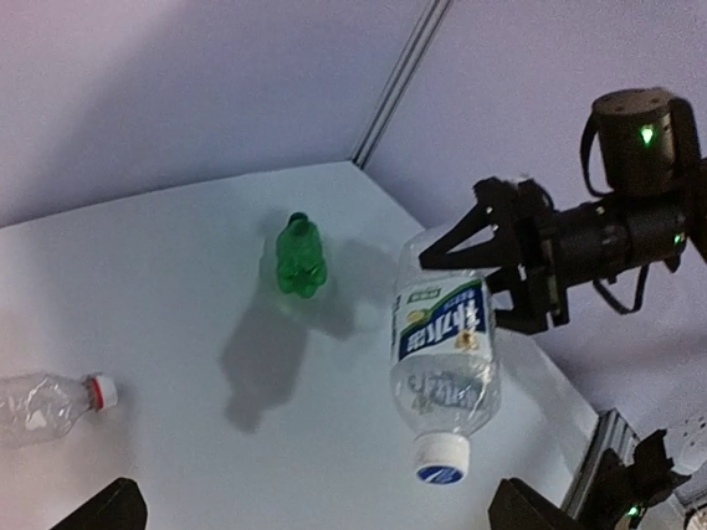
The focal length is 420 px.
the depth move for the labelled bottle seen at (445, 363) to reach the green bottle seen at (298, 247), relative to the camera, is farther
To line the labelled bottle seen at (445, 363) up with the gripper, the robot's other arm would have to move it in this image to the left.
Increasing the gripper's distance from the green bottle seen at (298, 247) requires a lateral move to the right.
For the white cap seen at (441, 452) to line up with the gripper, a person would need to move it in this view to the left.
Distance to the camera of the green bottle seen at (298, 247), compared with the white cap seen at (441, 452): farther.
